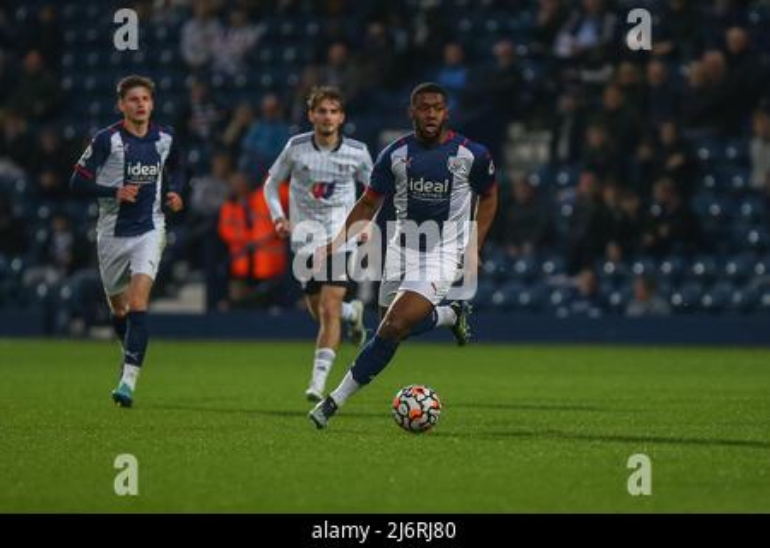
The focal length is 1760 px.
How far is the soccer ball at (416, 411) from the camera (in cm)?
1081.2
